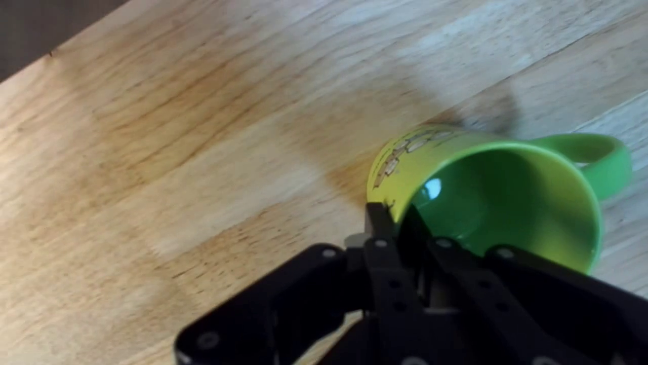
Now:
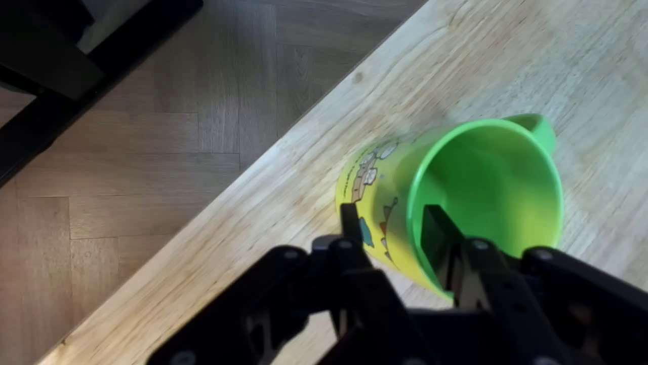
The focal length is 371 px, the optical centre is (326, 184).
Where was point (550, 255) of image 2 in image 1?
on the gripper
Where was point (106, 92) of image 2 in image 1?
out of view
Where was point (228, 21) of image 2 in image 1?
out of view
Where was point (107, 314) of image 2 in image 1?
[93, 39]
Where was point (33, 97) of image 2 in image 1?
out of view
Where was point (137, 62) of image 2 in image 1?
out of view
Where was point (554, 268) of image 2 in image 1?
on the gripper
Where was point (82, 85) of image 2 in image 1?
out of view
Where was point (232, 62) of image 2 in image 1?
out of view
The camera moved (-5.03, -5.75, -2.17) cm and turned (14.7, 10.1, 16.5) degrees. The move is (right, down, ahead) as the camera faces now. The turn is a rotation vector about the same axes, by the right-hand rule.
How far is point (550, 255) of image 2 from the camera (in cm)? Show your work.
Match in image 1: it moves with the camera, so can't triangulate
Depth ~ 11.8 cm
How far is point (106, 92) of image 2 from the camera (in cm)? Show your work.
Match in image 1: out of view, so can't triangulate
Depth ~ 78.6 cm
